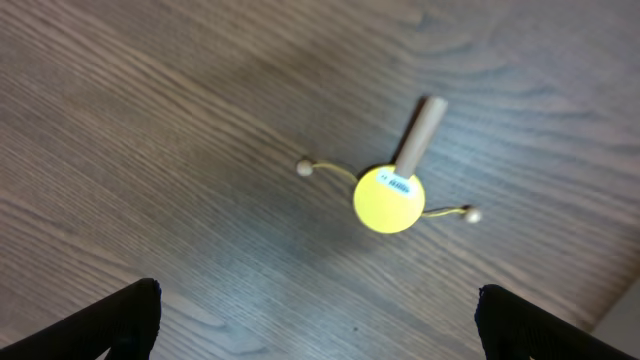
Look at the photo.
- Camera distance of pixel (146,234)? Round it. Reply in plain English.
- 0.27 m from the camera.
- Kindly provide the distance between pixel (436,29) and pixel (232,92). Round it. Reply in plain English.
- I'd say 0.15 m.
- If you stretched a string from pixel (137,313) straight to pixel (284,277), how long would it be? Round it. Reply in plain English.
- Around 0.18 m.
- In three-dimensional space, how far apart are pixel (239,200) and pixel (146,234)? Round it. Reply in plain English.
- My estimate is 0.09 m.
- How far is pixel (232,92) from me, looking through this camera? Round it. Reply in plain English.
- 0.24 m, roughly.
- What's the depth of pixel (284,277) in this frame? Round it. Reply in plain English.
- It's roughly 0.26 m from the lens.
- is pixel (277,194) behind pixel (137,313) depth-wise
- yep
